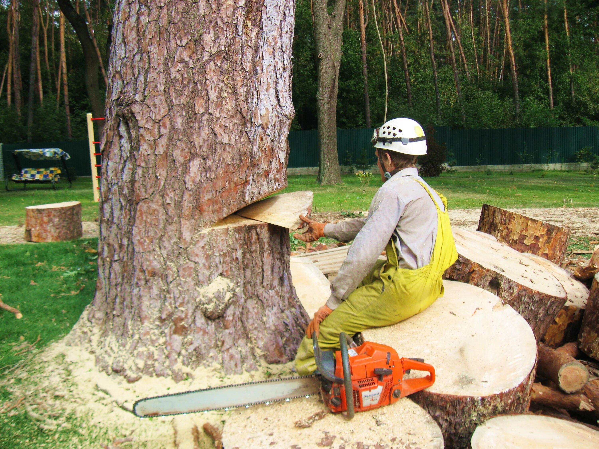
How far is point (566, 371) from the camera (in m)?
2.783
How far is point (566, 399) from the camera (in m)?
2.773
